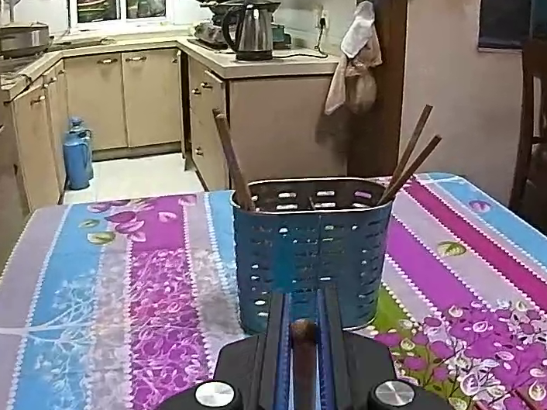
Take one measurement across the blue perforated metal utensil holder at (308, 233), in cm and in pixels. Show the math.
True size ≈ 14.3 cm
Edge pixels: (236, 258), (384, 251)
Size in the image = √((384 − 236)² + (258 − 251)²) = 148 px
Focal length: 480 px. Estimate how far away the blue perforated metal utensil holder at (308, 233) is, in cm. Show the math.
Distance = focal length × true size / size in the image = 480 × 14.3 / 148 = 46.4 cm
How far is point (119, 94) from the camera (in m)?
2.982
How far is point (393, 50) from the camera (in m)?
1.669
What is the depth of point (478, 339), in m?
0.460
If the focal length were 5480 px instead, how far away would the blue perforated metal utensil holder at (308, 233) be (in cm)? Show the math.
Distance = focal length × true size / size in the image = 5480 × 14.3 / 148 = 529.5 cm
